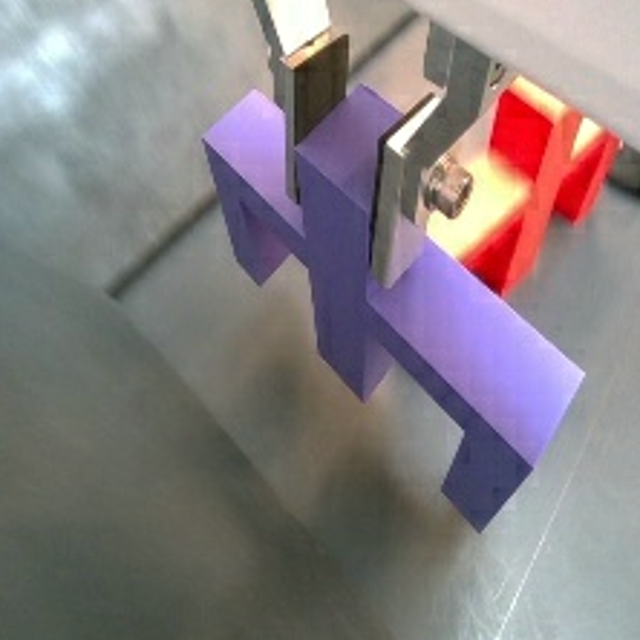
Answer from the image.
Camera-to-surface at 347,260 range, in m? 0.159 metres
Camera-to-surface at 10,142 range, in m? 0.266 metres
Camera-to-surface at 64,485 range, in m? 0.162 metres
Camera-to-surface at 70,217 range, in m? 0.281 metres
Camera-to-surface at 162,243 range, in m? 0.311 metres
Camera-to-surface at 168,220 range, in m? 0.310 metres
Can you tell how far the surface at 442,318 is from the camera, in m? 0.158 metres
